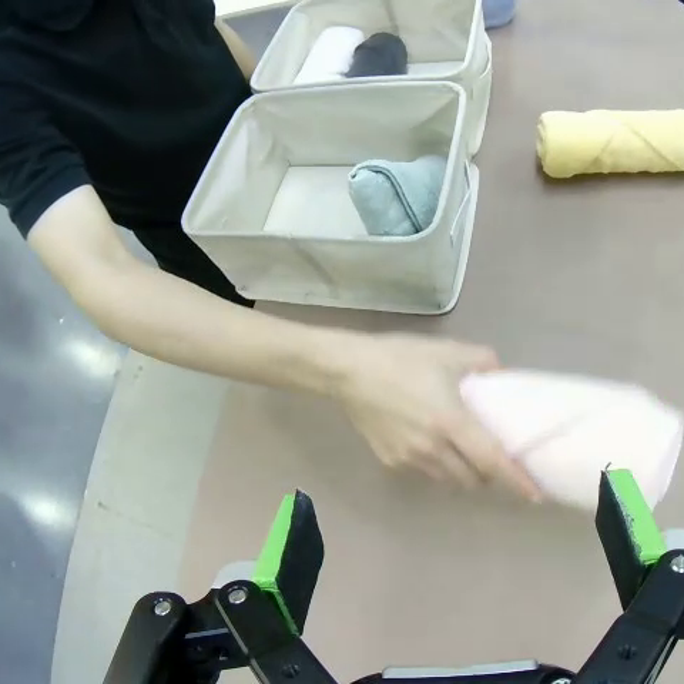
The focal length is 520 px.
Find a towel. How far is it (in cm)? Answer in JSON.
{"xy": [394, 193], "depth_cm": 43.0}
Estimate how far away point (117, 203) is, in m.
0.599
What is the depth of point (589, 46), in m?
0.692
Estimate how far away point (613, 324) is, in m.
0.519
